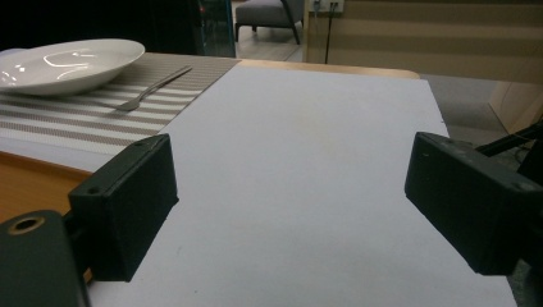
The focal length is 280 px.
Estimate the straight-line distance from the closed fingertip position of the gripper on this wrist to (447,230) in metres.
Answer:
0.056

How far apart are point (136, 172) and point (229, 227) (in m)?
0.118

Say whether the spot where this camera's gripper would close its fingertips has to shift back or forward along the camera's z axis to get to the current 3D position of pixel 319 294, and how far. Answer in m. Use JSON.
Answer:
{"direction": "forward", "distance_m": 0.030}

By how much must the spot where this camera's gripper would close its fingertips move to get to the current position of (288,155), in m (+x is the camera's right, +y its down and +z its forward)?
(0.007, -0.005, 0.134)

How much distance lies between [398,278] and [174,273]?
0.123 meters

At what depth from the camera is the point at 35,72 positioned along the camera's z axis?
1.351 ft

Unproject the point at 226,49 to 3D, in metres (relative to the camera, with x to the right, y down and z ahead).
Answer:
(-0.330, -0.764, 2.037)

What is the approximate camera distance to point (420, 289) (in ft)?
0.466

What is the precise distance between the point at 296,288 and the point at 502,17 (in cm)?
160.4

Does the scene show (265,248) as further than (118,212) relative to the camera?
Yes

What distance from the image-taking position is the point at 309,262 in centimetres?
15.9

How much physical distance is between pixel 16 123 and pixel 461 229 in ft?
1.353

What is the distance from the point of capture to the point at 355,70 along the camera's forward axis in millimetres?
465

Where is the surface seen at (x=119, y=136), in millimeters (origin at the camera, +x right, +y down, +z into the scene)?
(-153, -17, 281)

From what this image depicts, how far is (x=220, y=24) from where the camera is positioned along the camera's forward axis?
1.892m

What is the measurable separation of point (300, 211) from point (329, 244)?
32mm

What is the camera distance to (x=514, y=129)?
156.4 cm

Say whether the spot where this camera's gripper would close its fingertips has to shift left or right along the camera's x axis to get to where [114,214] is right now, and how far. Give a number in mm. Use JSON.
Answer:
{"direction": "left", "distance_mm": 45}

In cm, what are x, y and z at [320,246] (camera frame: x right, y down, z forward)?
(3.0, 5.6, 16.7)

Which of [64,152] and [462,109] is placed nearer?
[64,152]

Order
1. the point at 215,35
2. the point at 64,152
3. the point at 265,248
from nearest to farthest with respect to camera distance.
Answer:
the point at 265,248 < the point at 64,152 < the point at 215,35

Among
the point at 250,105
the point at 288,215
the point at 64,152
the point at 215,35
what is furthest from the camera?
the point at 215,35

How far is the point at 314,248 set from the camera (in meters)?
0.166

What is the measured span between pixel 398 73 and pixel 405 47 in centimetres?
110.6

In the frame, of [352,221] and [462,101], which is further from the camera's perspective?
[462,101]

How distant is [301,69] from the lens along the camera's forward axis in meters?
0.453

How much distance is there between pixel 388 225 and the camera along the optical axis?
17.8cm
